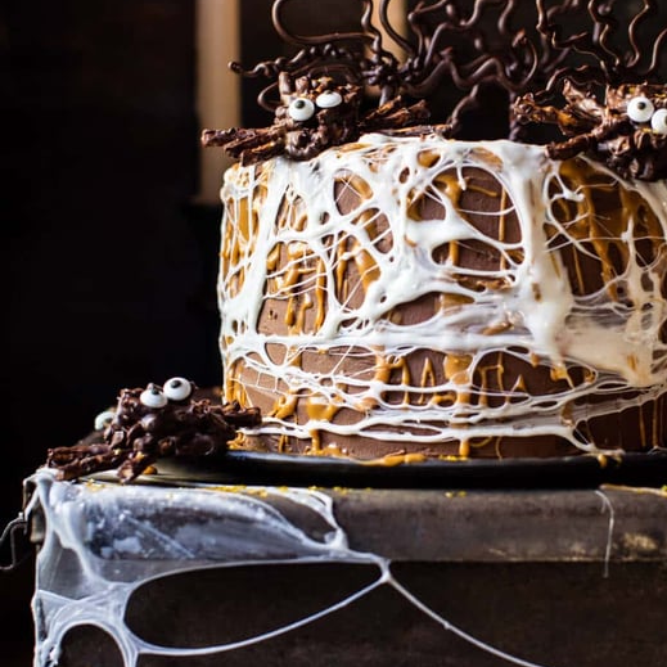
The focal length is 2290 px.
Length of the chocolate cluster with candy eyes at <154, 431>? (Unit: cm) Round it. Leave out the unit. 8
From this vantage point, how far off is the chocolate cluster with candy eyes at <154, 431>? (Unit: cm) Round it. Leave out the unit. 86
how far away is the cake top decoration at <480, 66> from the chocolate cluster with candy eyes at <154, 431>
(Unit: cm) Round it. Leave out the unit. 20
